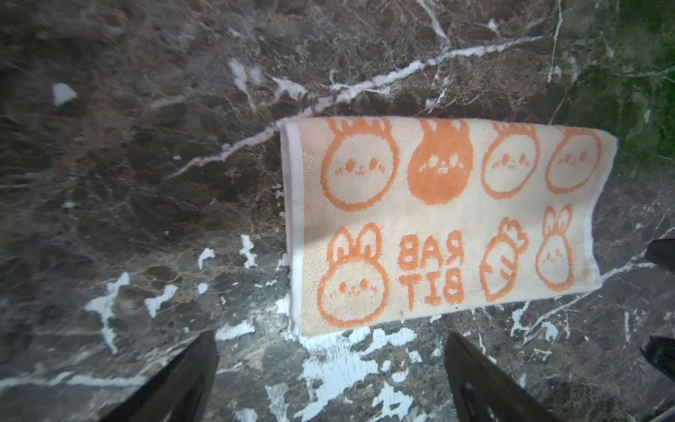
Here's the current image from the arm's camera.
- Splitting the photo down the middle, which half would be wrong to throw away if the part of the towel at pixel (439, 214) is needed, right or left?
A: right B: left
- A
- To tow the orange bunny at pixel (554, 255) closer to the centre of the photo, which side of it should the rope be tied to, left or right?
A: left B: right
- A
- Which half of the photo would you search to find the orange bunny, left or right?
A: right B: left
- A
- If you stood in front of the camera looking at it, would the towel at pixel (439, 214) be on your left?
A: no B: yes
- B
